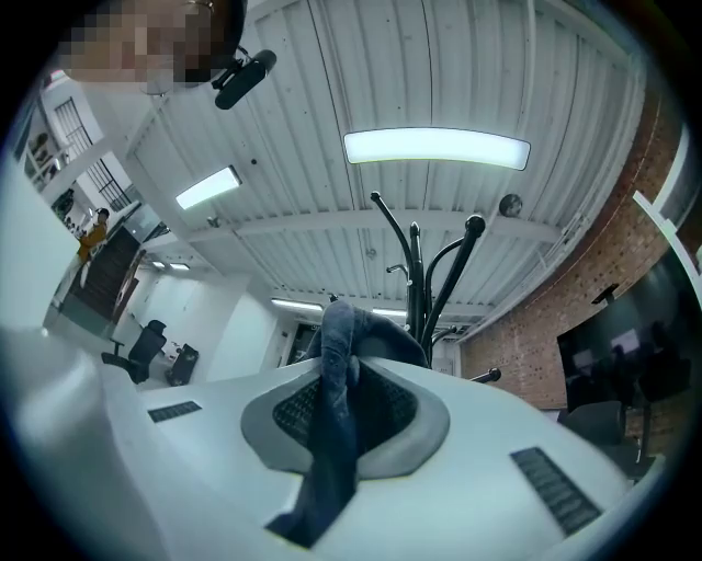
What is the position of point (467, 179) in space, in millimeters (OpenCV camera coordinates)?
(1067, -896, 1199)

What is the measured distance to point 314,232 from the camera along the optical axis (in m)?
2.177

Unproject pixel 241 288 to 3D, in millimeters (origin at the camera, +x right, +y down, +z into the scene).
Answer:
(-2366, 254, 3221)

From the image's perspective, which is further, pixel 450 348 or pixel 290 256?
pixel 450 348

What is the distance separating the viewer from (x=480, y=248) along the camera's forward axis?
70.27 inches

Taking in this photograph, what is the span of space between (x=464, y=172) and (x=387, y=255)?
1.384 meters

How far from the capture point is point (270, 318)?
3.970 meters

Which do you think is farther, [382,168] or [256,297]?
[256,297]

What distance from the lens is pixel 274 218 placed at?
1.991 meters

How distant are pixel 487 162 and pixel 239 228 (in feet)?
9.298

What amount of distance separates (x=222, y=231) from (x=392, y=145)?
266.6 centimetres

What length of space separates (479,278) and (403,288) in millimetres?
1307

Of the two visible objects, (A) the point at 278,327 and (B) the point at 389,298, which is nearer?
(B) the point at 389,298

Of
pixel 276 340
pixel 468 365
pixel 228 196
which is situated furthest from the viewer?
pixel 276 340

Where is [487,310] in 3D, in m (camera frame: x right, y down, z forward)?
(2.738, 0.675, 2.742)

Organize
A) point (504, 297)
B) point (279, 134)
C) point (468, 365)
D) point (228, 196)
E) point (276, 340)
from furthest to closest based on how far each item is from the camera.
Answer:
point (276, 340) > point (468, 365) > point (504, 297) > point (228, 196) > point (279, 134)

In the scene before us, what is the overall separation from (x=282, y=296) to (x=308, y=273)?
1.322 meters

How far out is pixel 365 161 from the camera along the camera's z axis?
38.01 inches

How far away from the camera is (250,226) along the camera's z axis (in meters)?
2.051

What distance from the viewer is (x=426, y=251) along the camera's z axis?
206.2 cm

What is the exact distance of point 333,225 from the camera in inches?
68.03

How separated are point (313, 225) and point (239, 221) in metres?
1.365

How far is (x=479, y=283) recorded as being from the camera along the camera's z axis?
7.671 feet
